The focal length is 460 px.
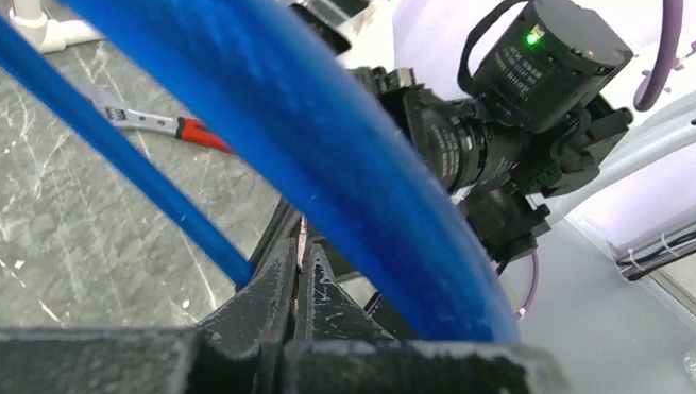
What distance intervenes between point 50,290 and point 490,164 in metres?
0.36

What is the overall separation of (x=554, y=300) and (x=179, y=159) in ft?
1.72

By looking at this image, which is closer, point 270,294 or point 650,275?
point 270,294

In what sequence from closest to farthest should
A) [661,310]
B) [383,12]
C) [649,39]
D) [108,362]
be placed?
[108,362], [383,12], [649,39], [661,310]

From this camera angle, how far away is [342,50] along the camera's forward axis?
25.7 cm

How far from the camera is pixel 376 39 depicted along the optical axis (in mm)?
257

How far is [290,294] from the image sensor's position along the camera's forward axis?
3.86 inches

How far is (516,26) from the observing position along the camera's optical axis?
0.806 ft

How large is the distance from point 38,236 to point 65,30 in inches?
9.98

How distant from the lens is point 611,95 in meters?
0.33

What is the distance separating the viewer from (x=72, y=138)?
45.5 centimetres

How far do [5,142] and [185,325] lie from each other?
24.9 centimetres

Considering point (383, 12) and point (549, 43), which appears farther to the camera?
point (383, 12)

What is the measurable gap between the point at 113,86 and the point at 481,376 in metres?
0.57

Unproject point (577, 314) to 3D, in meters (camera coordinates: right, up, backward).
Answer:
(0.316, -0.163, -0.649)

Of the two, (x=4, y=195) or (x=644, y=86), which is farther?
(x=4, y=195)

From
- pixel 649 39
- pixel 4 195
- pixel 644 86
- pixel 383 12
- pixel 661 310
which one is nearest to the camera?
pixel 383 12

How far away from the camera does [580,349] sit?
2.009 feet

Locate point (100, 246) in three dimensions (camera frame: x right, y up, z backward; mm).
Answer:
(-228, -46, -409)

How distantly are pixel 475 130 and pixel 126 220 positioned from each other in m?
0.34

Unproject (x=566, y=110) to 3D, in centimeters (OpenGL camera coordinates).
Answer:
(12.0, 4.7, -25.7)

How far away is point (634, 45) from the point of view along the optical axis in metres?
0.62

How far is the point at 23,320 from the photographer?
0.35 metres
